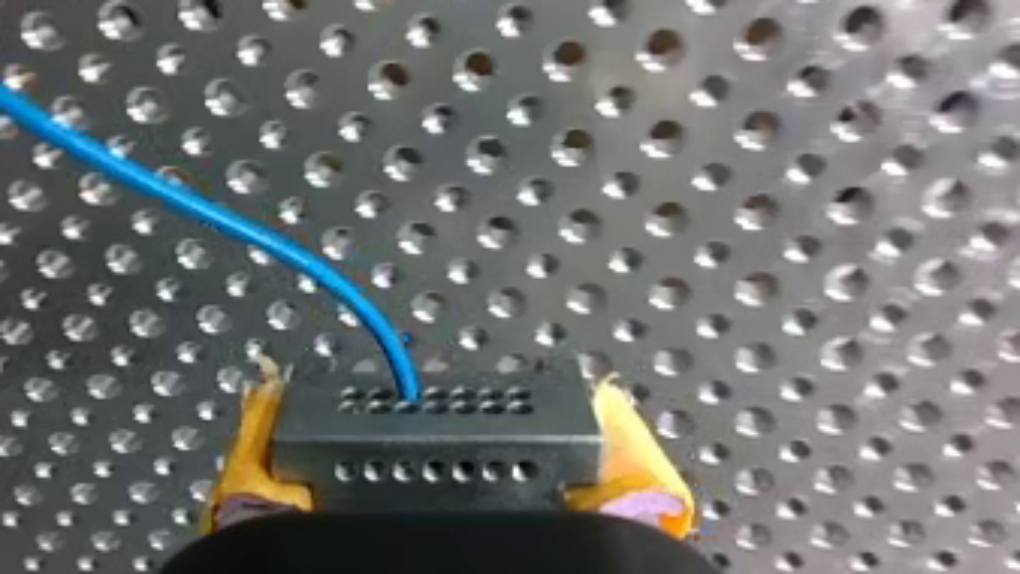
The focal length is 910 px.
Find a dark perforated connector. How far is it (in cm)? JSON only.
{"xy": [436, 442], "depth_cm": 11.1}
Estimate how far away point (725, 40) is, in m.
0.194
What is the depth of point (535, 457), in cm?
11.2
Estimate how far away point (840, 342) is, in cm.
22.8
